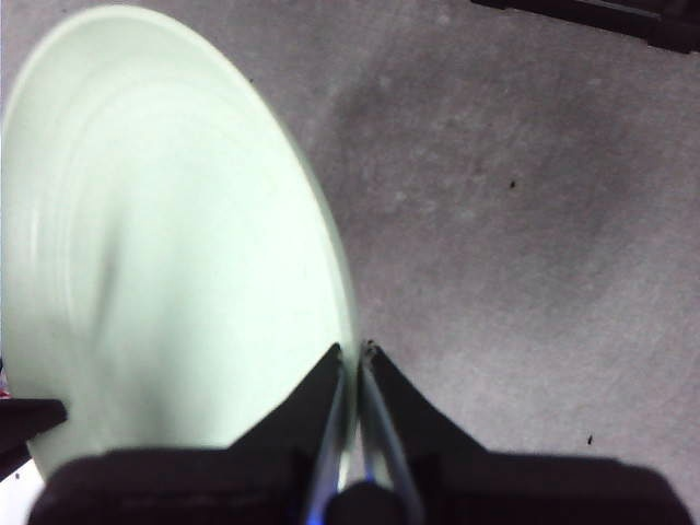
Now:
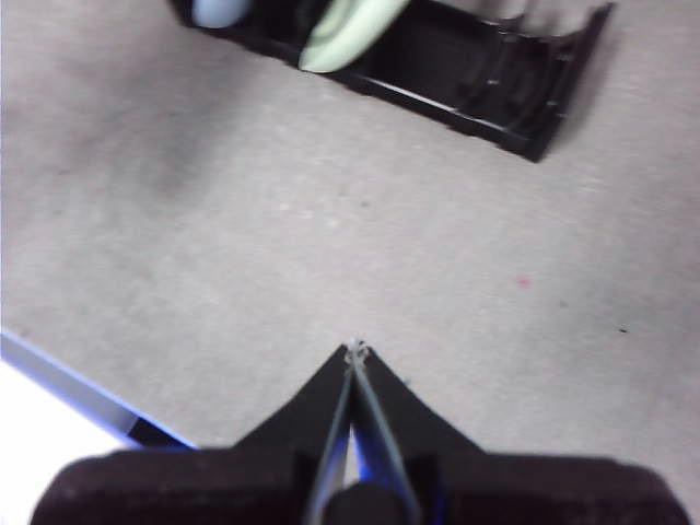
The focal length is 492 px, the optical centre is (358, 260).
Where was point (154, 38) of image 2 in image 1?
out of view
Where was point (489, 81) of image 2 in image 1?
out of view
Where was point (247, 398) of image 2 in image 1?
hidden
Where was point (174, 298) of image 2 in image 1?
hidden
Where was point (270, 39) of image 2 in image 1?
out of view
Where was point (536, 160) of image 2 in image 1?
out of view
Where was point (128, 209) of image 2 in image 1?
hidden
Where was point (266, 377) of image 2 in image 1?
hidden
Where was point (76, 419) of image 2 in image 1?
hidden
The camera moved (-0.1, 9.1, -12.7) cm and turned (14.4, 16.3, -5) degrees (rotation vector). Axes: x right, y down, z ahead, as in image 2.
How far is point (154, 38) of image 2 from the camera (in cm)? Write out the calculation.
Same point in image 1: out of view, so can't triangulate
Depth by eye: about 52.1 cm
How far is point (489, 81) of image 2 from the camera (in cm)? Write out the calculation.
Same point in image 1: out of view, so can't triangulate
Depth by eye: about 46.3 cm
